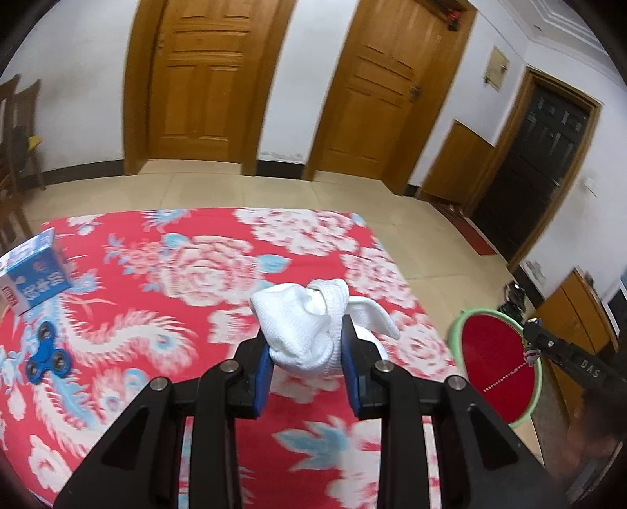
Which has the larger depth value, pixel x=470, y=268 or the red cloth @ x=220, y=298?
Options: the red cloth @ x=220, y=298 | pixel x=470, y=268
pixel x=470, y=268
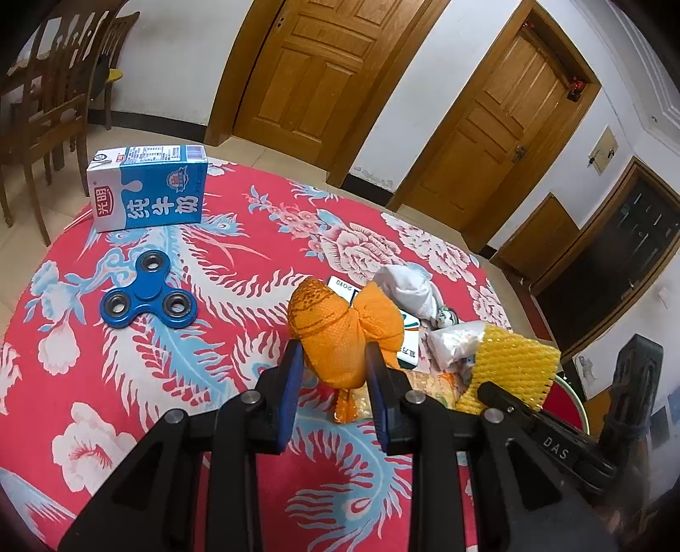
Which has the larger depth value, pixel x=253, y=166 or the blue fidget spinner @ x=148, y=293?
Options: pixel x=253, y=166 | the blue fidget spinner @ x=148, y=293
pixel x=253, y=166
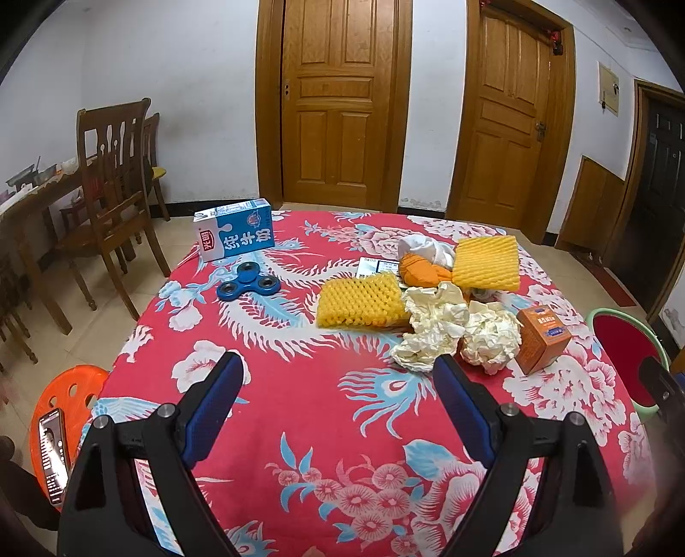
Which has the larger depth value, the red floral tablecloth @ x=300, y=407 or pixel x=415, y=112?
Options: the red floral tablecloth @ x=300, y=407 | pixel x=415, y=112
pixel x=415, y=112
